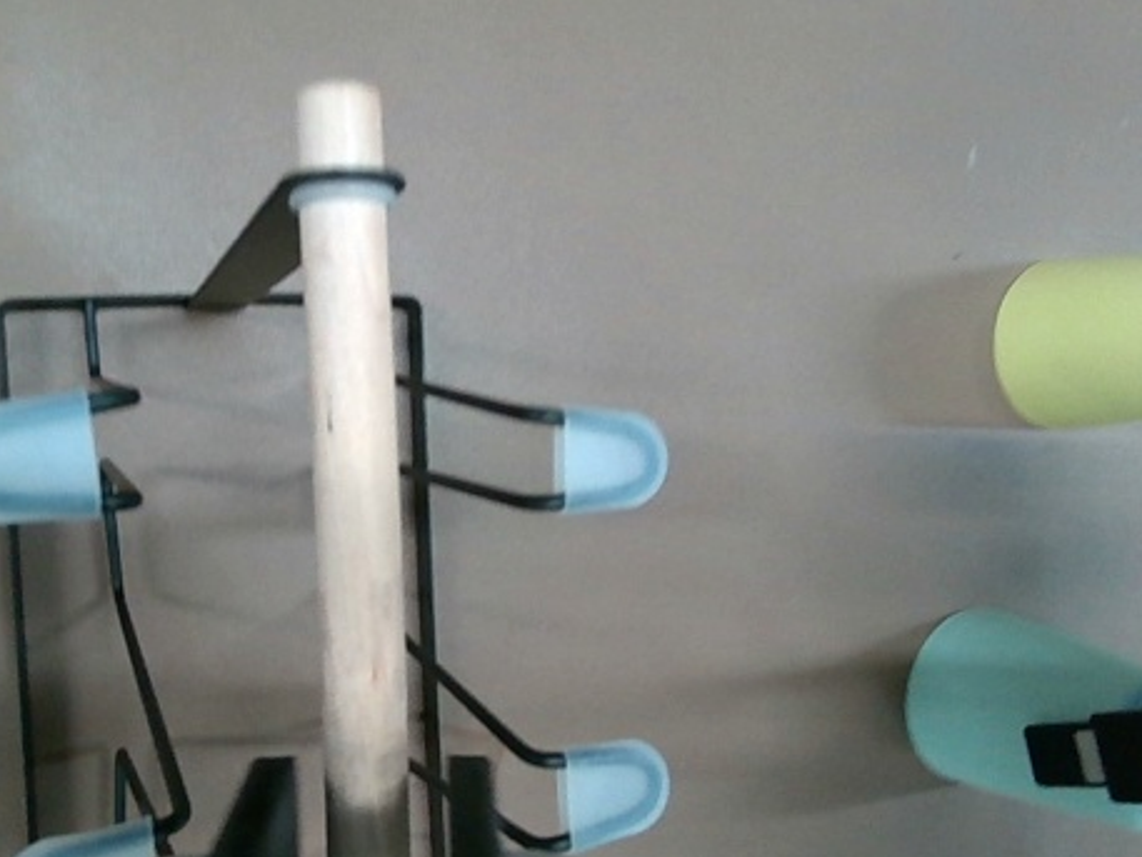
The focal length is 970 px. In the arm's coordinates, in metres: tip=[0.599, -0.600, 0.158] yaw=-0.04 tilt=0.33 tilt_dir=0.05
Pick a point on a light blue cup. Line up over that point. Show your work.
Light blue cup: at (995, 673)
Spot straight below the gripper: (374, 811)
Error right in the picture ~ 0.283 m
Error up in the picture ~ -0.044 m (as if seen from straight overhead; perspective puts the point's pixel above the landing spot)
Picture right, in the arm's axes = (cos(yaw), sin(yaw)) = (cos(-0.04), sin(-0.04)) = (0.999, -0.040)
Picture up, in the arm's axes = (-sin(yaw), cos(yaw)) = (0.040, 0.999)
Move = error right * picture right + error up * picture up = 0.283 * (0.999, -0.040) + (-0.044) * (0.040, 0.999) = (0.281, -0.055) m
Target = tip + move = (0.599, -0.600) + (0.281, -0.055) = (0.880, -0.655) m
Distance to move = sqrt(0.281**2 + (-0.055)**2) = 0.286 m
Lined up before the move (within 0.02 m)? 0.286 >= 0.02, so no
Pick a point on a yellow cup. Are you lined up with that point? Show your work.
Yellow cup: at (1103, 341)
Spot straight below the gripper: (374, 811)
Error right in the picture ~ 0.323 m
Error up in the picture ~ 0.085 m
Picture right, in the arm's axes = (cos(yaw), sin(yaw)) = (cos(-0.04), sin(-0.04)) = (0.999, -0.040)
Picture up, in the arm's axes = (-sin(yaw), cos(yaw)) = (0.040, 0.999)
Move = error right * picture right + error up * picture up = 0.323 * (0.999, -0.040) + 0.085 * (0.040, 0.999) = (0.326, 0.072) m
Target = tip + move = (0.599, -0.600) + (0.326, 0.072) = (0.925, -0.528) m
Distance to move = sqrt(0.326**2 + 0.072**2) = 0.334 m
Lined up (within 0.02 m)? 0.334 >= 0.02, so no
